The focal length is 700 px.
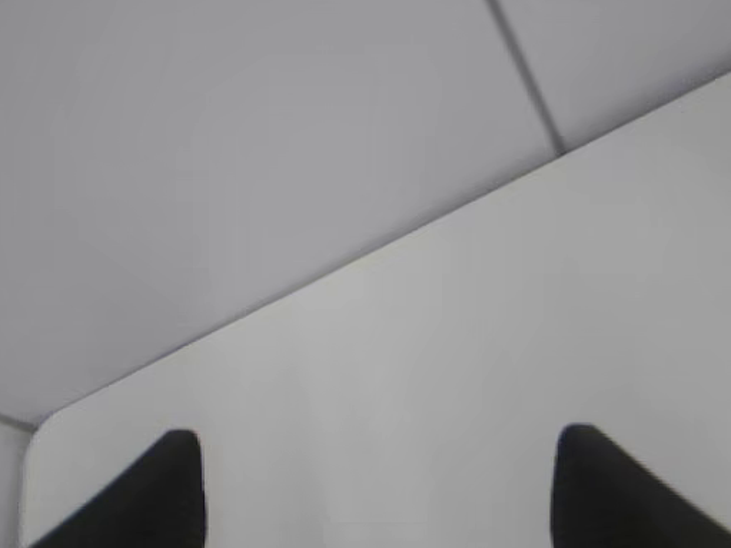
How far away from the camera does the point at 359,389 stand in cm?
38.6

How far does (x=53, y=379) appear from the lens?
1.484 feet

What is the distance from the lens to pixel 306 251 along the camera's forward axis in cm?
41.7

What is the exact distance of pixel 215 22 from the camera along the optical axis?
0.955ft

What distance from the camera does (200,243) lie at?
39.0 centimetres

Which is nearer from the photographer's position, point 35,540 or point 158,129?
point 158,129

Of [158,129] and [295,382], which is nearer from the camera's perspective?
[158,129]

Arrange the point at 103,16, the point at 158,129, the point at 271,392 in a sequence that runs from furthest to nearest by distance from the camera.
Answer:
the point at 271,392, the point at 158,129, the point at 103,16

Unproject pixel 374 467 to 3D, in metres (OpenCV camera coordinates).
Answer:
(0.004, 0.098, 0.356)

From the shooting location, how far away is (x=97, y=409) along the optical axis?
47.5 centimetres

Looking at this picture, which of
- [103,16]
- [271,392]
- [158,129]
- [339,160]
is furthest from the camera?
[271,392]

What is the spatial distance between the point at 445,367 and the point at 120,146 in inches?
7.63

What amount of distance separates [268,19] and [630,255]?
0.21m

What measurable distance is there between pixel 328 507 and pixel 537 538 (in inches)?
4.19

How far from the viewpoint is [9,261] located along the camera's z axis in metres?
0.36

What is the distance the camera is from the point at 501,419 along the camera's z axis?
339mm

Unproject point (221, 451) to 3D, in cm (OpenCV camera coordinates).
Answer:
(-8.4, 10.3, 40.8)

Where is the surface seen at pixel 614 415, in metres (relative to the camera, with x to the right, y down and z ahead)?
(0.111, 0.063, 0.316)

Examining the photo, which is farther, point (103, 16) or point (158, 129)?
point (158, 129)

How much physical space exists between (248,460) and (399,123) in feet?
0.67

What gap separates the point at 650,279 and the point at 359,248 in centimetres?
16.6

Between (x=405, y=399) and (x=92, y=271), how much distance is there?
18.4 cm

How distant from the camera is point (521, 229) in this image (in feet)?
1.29
